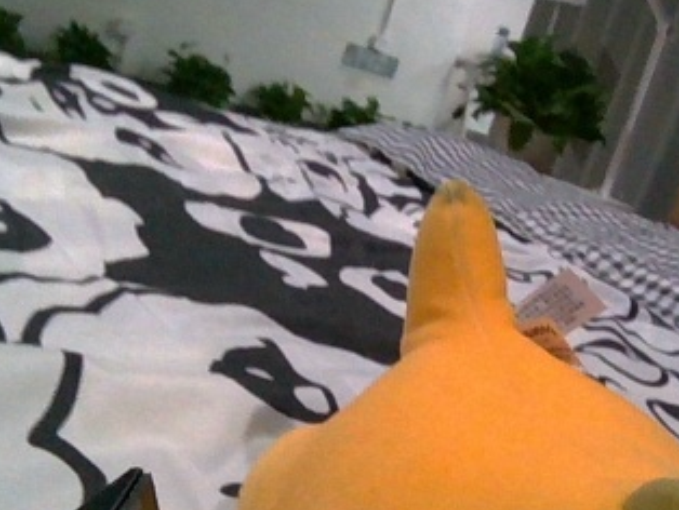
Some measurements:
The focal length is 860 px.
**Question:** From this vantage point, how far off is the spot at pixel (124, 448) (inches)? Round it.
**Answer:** 14

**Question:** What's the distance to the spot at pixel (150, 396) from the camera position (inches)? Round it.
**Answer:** 15

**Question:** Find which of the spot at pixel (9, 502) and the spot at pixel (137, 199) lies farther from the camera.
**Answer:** spot at pixel (137, 199)

